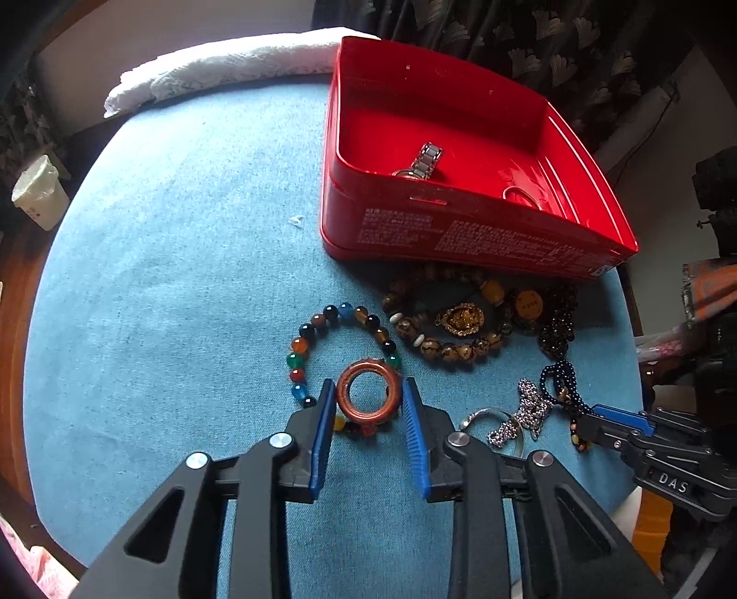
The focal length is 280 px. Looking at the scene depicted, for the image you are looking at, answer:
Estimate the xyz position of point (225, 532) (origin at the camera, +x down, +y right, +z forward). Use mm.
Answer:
(113, -74, 98)

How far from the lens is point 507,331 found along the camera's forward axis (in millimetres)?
159

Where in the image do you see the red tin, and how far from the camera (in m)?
[452,231], 0.136 m

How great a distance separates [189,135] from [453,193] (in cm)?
23.2

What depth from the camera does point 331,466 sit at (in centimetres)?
12.4

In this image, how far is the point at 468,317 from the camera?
16.1 cm

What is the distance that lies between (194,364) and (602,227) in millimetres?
337

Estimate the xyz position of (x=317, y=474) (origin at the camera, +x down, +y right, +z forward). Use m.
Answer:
(0.044, -0.014, 0.068)

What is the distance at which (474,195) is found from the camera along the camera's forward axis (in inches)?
4.37

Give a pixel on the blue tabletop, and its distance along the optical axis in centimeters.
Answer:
[184, 277], 13.9 centimeters

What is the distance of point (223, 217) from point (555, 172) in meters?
0.332

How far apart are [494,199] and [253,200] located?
145 millimetres

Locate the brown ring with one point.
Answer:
[369,392]

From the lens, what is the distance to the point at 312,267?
0.516ft

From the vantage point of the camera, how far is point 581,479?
14.3 centimetres

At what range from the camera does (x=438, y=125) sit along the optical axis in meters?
0.238

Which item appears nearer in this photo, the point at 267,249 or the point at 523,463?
the point at 523,463

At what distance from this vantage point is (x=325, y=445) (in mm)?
83

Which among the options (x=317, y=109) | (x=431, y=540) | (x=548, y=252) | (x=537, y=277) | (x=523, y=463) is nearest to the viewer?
(x=523, y=463)

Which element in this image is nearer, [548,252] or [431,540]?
[431,540]
